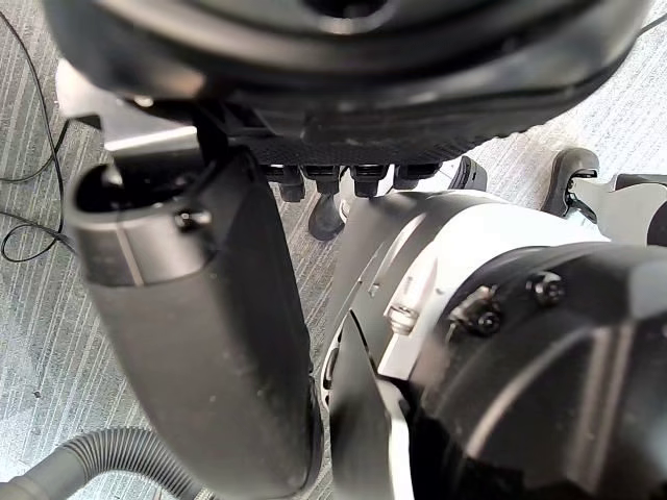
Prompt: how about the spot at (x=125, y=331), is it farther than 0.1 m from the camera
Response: Nope

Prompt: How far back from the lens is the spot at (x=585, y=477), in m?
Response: The depth is 0.069 m.

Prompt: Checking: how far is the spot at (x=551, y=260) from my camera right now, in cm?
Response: Maybe 9.2 cm.

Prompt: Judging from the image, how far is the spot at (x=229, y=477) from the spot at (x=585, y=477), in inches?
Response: Close to 3.0 in.

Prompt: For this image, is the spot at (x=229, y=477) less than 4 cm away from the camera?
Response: Nope

